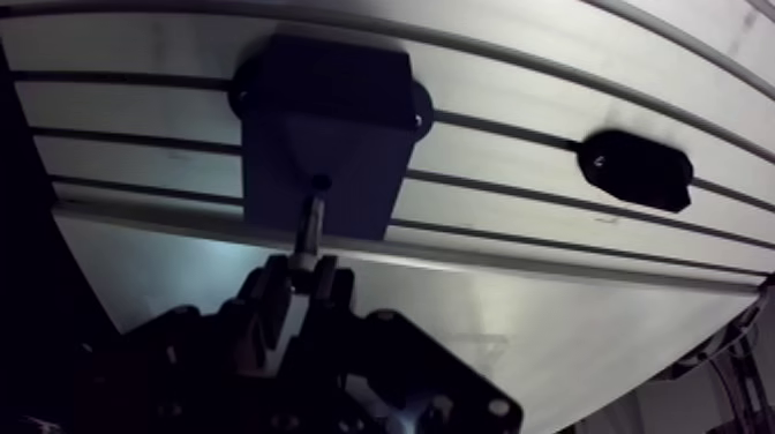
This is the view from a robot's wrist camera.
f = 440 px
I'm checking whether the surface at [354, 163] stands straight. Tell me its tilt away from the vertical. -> 88°
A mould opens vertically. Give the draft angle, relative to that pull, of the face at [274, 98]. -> 4°
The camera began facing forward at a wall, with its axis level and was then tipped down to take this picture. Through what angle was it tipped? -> 43°
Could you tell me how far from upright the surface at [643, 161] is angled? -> 35°
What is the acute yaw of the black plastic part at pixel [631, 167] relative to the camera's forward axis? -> 90°
